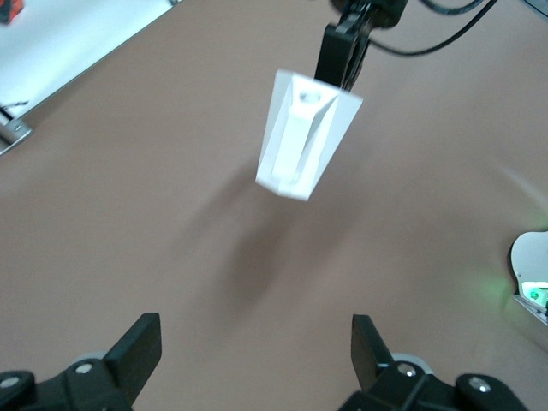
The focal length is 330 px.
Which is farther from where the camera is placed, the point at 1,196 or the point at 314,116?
the point at 1,196

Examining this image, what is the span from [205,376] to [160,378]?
0.074 metres

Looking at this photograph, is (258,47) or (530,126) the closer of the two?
(258,47)

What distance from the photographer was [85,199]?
60.3 cm

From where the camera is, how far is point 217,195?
650 millimetres

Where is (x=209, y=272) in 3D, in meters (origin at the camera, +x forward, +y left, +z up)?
(0.610, 0.124, -0.117)

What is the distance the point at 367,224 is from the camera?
692mm

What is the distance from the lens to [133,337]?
0.125 metres

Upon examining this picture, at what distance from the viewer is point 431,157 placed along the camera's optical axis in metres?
0.767

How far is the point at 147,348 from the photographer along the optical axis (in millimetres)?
136

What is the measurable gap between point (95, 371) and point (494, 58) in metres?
1.117

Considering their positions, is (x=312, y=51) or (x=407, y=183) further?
(x=312, y=51)

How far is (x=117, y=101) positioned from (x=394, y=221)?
0.622m

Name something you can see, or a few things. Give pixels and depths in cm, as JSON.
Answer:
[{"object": "cup", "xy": [304, 138], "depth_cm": 34.6}]

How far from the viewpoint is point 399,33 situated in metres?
0.851

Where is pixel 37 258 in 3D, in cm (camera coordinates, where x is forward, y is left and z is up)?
(56.4, 41.1, -8.4)

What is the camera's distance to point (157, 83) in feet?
2.266

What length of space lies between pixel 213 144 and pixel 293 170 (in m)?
0.367
